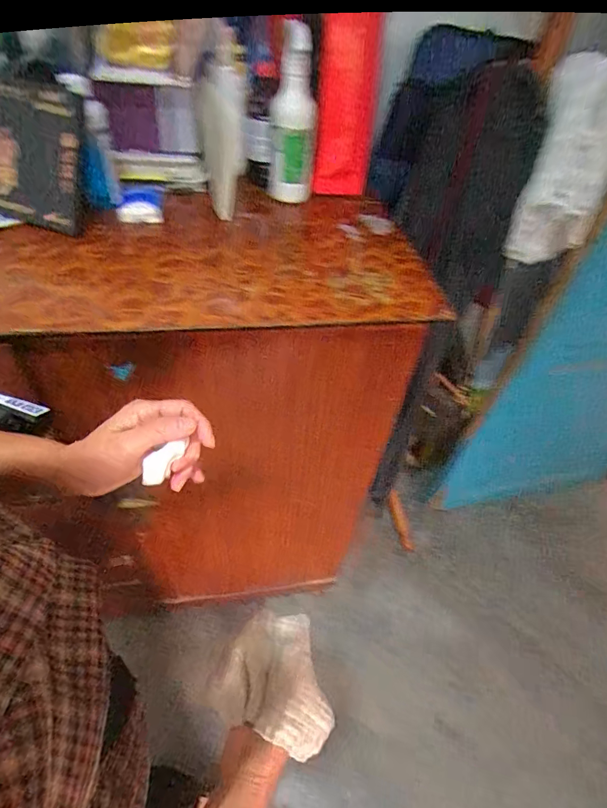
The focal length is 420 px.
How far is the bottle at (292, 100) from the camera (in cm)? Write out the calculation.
Opposite edges: (295, 19), (290, 203)
Physical span ≈ 28.8 cm
Span in the image = sqrt((295 - 290)^2 + (203 - 19)^2) = 184 px
Depth = focal length * physical span / span in the image = 420 * 28.8 / 184 = 65.7 cm
